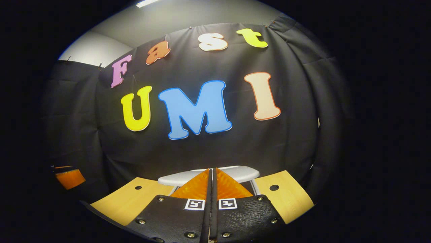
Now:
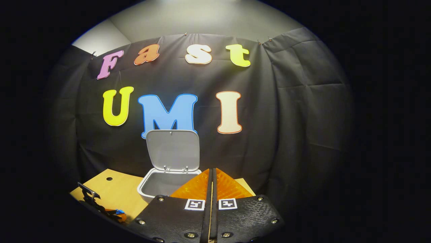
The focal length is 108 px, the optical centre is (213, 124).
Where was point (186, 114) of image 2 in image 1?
[216, 103]
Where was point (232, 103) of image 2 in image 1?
[264, 84]
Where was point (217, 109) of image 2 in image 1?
[249, 93]
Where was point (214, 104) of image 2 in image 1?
[245, 89]
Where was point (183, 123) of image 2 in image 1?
[214, 114]
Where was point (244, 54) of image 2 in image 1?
[257, 36]
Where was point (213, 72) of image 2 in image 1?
[234, 56]
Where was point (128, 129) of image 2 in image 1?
[153, 131]
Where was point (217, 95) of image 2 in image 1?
[246, 78]
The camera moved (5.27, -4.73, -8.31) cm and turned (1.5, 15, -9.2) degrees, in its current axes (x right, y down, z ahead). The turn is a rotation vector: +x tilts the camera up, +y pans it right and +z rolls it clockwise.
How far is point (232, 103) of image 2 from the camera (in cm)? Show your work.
In image 1: (264, 84)
Lens distortion: too large to triangulate
Estimated depth: about 66.3 cm
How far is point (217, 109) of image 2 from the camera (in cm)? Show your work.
In image 1: (249, 93)
Lens distortion: too large to triangulate
Estimated depth: about 64.8 cm
